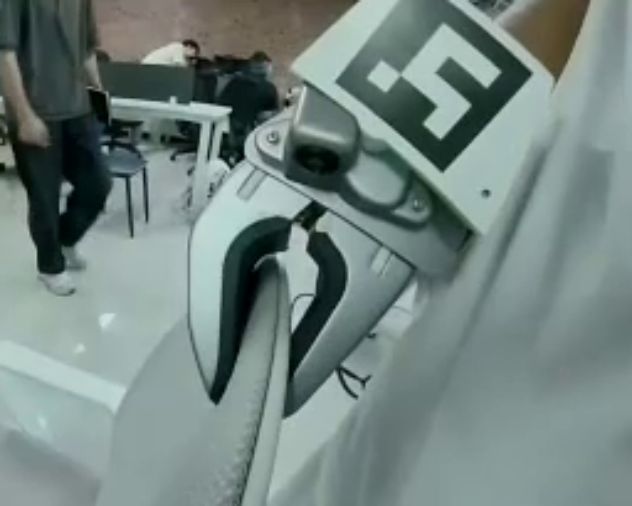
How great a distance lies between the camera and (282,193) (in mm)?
173

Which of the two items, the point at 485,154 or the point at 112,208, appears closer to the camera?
the point at 485,154

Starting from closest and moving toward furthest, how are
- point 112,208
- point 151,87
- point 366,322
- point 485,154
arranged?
point 485,154
point 366,322
point 151,87
point 112,208

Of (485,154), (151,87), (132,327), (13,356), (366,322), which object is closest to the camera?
(485,154)

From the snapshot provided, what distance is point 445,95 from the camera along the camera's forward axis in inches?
5.82

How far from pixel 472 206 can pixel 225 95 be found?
12.516 ft

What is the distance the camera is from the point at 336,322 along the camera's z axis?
0.167 m

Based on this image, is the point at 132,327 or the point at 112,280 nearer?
the point at 132,327

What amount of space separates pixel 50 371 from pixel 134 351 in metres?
1.023

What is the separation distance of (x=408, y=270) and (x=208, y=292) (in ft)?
0.290

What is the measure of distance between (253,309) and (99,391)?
1.345 feet

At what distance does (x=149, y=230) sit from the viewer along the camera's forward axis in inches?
95.53

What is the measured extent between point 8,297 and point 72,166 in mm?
730

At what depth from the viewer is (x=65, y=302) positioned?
150.0 cm

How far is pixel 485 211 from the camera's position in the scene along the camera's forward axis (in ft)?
0.494

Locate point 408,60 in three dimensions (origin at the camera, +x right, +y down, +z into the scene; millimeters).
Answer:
(37, -71, 147)

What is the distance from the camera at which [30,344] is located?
3.890 feet

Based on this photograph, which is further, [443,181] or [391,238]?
[391,238]

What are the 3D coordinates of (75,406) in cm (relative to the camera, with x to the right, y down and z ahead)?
(-34.8, 21.7, 43.9)

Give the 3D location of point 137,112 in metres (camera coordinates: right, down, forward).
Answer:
(-1.089, -0.990, 2.325)

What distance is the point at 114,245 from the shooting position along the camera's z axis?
84.00 inches

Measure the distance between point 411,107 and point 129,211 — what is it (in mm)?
2616

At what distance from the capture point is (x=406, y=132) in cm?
15.0
